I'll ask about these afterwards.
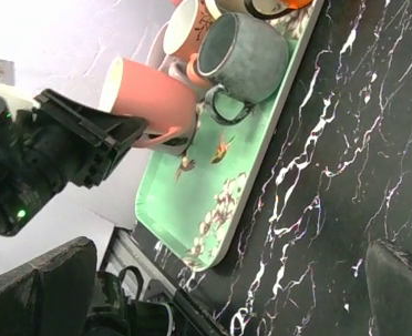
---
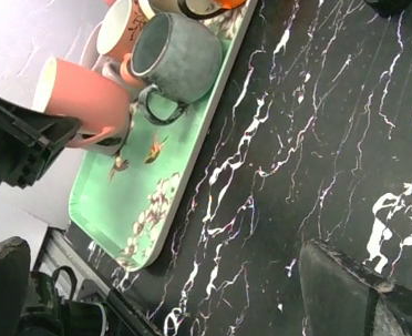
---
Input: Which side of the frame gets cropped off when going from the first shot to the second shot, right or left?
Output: left
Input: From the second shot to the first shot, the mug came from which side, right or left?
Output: left
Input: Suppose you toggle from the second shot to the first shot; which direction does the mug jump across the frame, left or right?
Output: right
